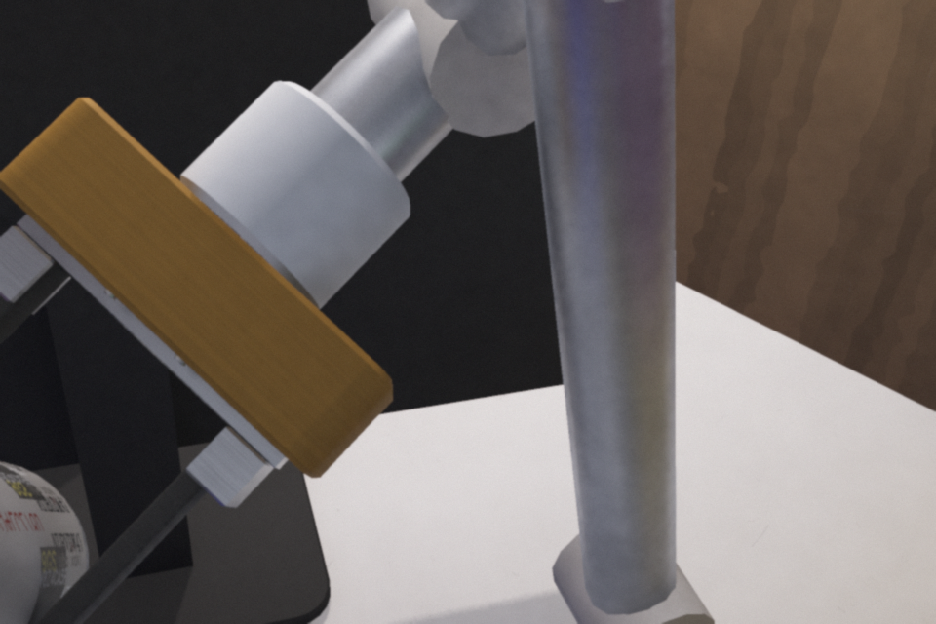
what is distance of point <265, 485> to the camera
85.2 cm
what is distance of point <282, 533> to the camera
82.3 cm
what is distance of point <638, 116> to the camera
40.6 cm
what is distance of point <799, 56> to the camera
120.5 cm
what is distance of point <668, 46> to the camera
39.7 cm
